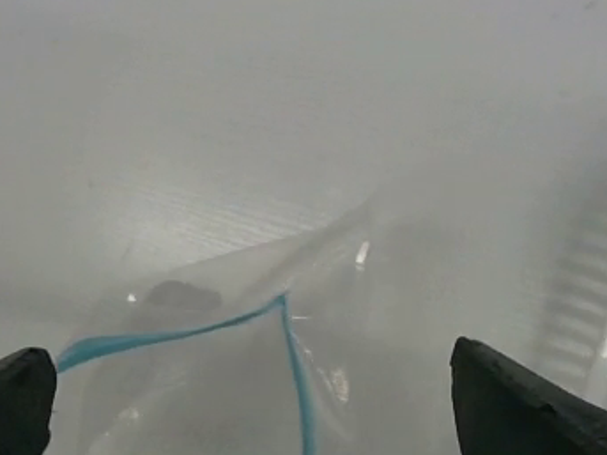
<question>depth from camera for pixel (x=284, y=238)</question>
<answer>It's roughly 40.3 cm from the lens.</answer>
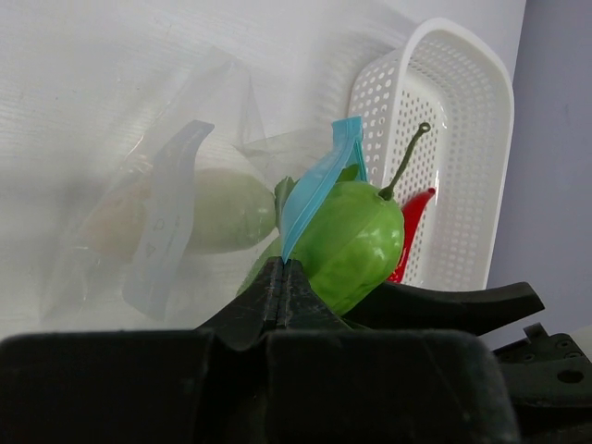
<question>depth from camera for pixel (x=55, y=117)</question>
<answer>It's roughly 23.6 cm from the lens.</answer>
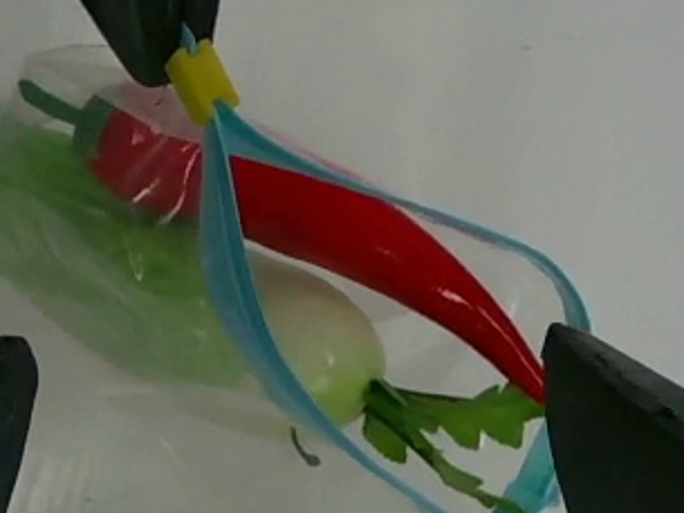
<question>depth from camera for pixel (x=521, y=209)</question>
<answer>It's roughly 43.0 cm from the lens.</answer>
